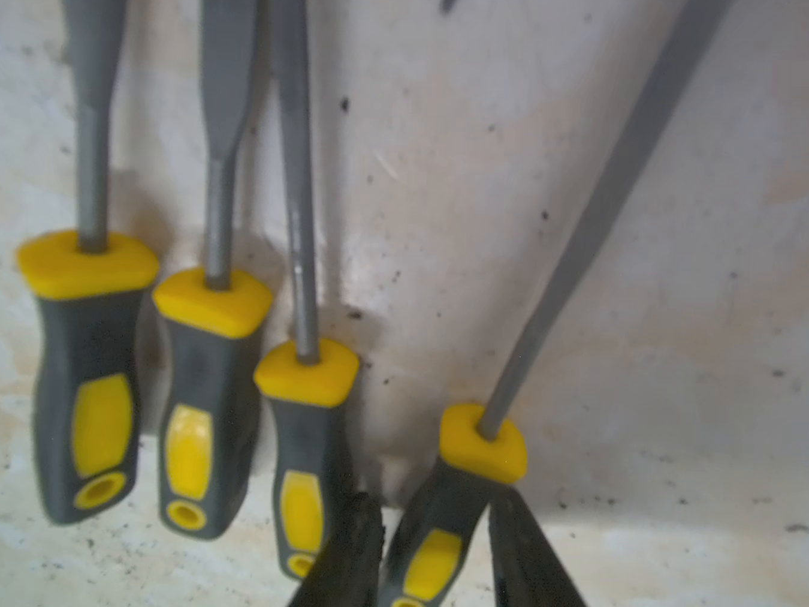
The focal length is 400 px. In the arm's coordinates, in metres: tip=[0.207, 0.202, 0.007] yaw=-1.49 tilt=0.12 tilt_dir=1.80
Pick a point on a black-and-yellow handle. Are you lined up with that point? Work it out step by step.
Black-and-yellow handle: pixel (208, 428)
Where the gripper would land: (441, 494)
Error right in the picture ~ -0.040 m
Error up in the picture ~ 0.032 m
Picture right, in the arm's axes = (cos(yaw), sin(yaw)) = (cos(-1.49), sin(-1.49)) = (0.081, -0.997)
Picture up, in the arm's axes = (-sin(yaw), cos(yaw)) = (0.997, 0.081)
Move = error right * picture right + error up * picture up = -0.040 * (0.081, -0.997) + 0.032 * (0.997, 0.081) = (0.029, 0.042) m
New position = tip + move = (0.207, 0.202) + (0.029, 0.042) = (0.236, 0.244) m
Length of the move = sqrt(0.029**2 + 0.042**2) = 0.051 m
Lined up (within 0.02 m)? 0.051 >= 0.02, so no
